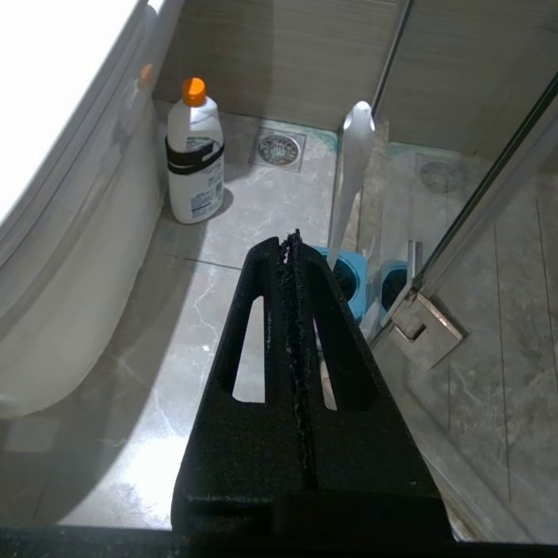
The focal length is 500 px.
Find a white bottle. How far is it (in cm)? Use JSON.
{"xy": [194, 158], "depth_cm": 71.0}
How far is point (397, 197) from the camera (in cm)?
85.2
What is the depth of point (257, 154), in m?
0.93
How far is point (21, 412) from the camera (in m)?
0.67
